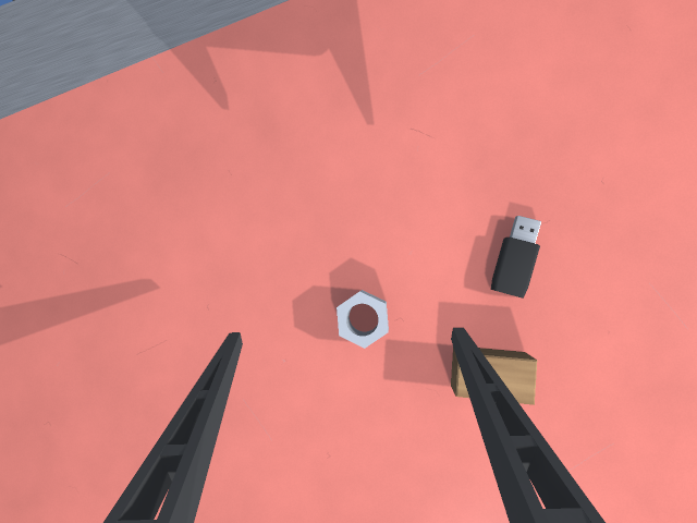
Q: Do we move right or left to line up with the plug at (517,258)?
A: right
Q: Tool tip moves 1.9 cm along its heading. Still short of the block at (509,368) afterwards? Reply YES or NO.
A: YES
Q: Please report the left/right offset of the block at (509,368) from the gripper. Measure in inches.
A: right by 3.1 in
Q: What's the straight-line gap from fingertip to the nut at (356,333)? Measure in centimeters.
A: 7.2 cm
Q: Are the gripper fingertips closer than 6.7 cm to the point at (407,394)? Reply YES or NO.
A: NO
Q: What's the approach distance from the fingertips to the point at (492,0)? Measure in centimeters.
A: 14.9 cm
